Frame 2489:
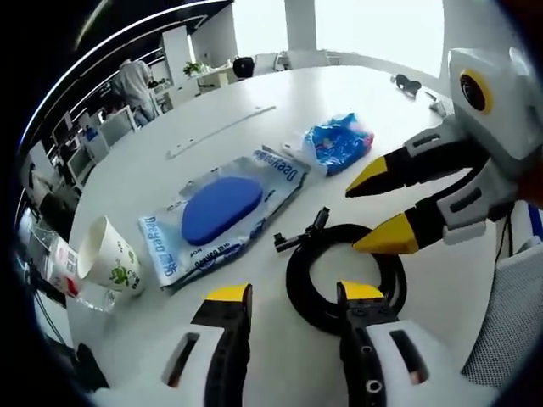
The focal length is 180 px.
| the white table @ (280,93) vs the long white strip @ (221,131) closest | the long white strip |
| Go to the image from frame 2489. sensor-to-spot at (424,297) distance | 12.3 cm |
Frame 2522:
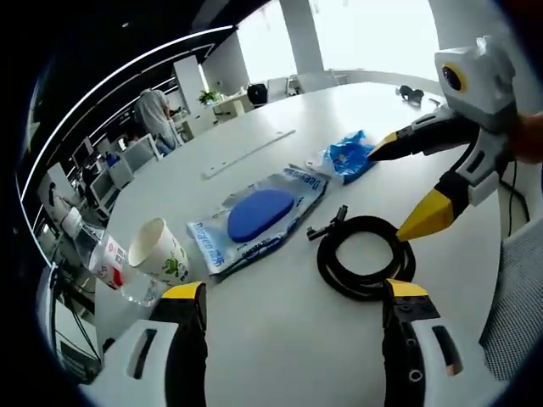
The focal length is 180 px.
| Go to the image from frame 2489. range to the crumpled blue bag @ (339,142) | 26.1 cm |
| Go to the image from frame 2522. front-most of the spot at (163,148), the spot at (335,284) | the spot at (335,284) |
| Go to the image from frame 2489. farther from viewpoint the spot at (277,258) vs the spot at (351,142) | the spot at (351,142) |
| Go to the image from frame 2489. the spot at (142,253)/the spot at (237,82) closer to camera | the spot at (142,253) |
